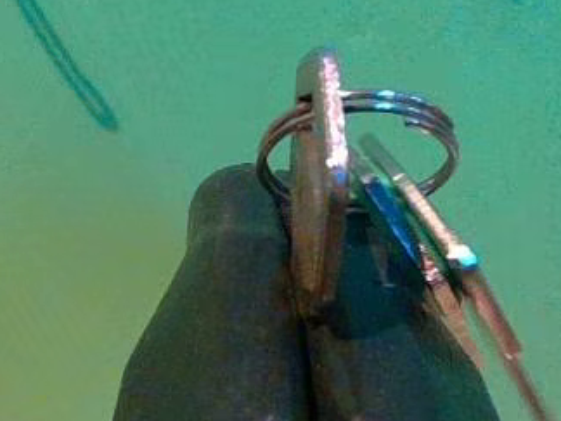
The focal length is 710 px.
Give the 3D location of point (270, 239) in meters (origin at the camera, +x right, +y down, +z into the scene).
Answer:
(-0.001, 0.003, 0.077)

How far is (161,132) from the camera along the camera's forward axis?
162mm

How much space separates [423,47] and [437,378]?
0.11 meters

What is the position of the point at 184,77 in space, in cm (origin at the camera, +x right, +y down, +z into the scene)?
(-2.1, -3.0, 15.4)

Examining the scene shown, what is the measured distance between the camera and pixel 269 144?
0.09 m

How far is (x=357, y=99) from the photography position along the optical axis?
8.4 centimetres

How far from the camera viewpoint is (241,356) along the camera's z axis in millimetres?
62

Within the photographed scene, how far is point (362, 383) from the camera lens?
6.3cm

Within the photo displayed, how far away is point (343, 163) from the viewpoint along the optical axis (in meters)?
0.07

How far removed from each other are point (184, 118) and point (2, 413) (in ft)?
0.37

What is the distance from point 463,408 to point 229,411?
0.067 ft

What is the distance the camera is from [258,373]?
0.06 meters

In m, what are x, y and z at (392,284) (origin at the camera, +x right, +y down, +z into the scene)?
(0.011, 0.007, 0.072)

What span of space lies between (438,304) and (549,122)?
0.11 meters

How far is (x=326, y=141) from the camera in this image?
0.07 metres

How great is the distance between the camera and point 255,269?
71mm
